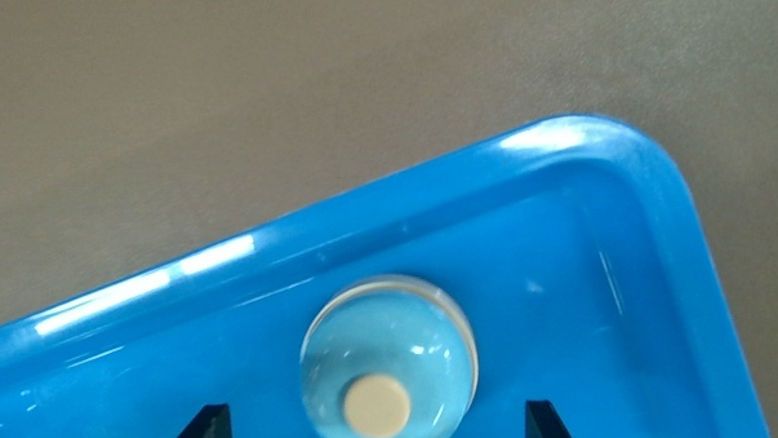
1. To aim the TCP right at the light-blue bell, is that up or down in the image?
The answer is up.
2. What's the planar correction from the current tool axis to the blue tray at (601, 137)?
The move is 3 inches to the right and 3 inches up.
